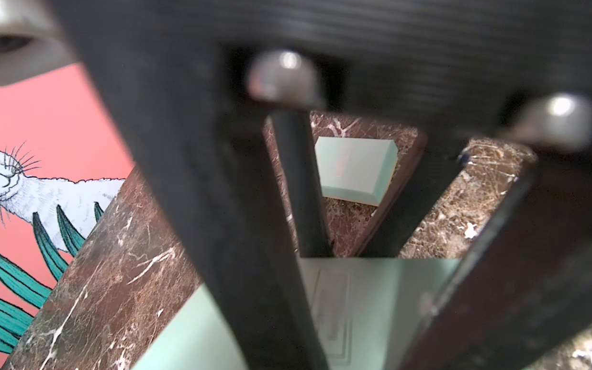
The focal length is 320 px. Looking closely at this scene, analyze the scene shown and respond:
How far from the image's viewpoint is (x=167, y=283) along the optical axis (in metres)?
0.386

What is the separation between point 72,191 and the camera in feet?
1.828

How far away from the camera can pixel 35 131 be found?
1.696 feet

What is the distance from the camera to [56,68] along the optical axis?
93 millimetres

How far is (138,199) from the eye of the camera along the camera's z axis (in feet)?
1.697

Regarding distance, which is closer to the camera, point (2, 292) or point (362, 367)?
point (362, 367)

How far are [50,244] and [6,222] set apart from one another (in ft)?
0.203

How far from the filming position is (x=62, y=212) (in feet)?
1.806

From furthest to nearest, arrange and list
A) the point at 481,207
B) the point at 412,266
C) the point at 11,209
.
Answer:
1. the point at 11,209
2. the point at 481,207
3. the point at 412,266

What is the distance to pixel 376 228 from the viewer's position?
9.5cm

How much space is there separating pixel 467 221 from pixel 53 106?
585mm

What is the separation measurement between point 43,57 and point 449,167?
107 millimetres

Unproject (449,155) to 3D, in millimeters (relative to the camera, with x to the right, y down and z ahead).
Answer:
(43, -8, 86)

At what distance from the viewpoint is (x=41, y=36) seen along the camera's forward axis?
76 mm

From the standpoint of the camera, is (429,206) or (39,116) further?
(39,116)

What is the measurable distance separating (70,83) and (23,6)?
21.99 inches

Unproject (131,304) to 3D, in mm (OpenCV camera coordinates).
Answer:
(-197, 137, 405)

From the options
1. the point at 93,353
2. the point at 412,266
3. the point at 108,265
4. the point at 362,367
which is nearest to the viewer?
the point at 362,367

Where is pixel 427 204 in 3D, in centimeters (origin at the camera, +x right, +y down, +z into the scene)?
(3.9, 0.5, 9.0)

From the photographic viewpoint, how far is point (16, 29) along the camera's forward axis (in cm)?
7.0

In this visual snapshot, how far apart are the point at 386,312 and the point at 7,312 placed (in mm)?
654

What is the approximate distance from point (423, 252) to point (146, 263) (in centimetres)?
34.7
